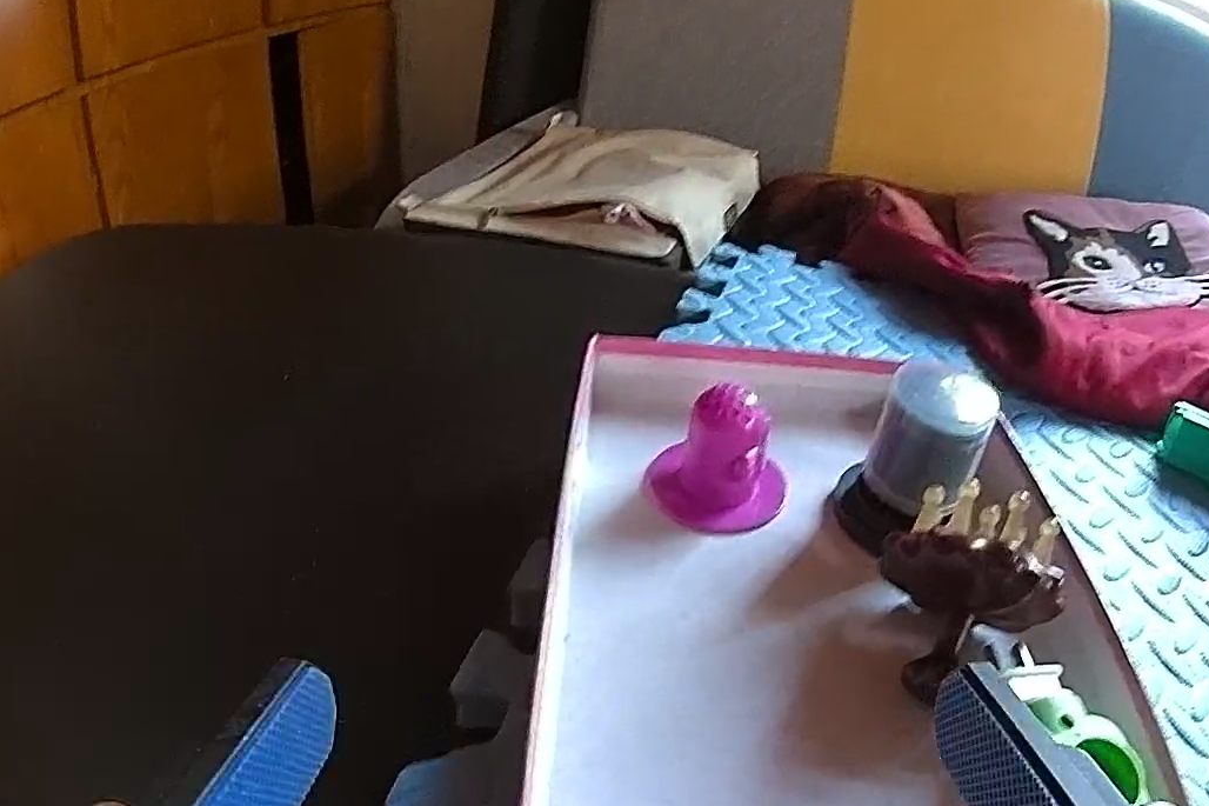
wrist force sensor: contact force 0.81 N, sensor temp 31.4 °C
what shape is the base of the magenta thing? Round, flat disc
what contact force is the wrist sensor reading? The wrist sensor reads a contact force of 0.81 N.
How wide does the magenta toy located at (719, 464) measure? A grasp on the magenta toy located at (719, 464) requires a jaw opening of about 5.0 centimetres.
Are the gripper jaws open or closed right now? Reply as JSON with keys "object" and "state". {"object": "gripper jaws", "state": "open"}
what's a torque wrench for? It tightens a bolt or nut to a specific torque so it's neither too loose nor over-tightened.
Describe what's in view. A gripper with blue pads is over a shallow white box holding a few small plastic items, next to a black surface, with blue foam mats, a cream bag and a cat-face cushion behind.
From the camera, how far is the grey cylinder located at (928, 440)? The distance from the camera to the grey cylinder located at (928, 440) is 24.0 centimetres.
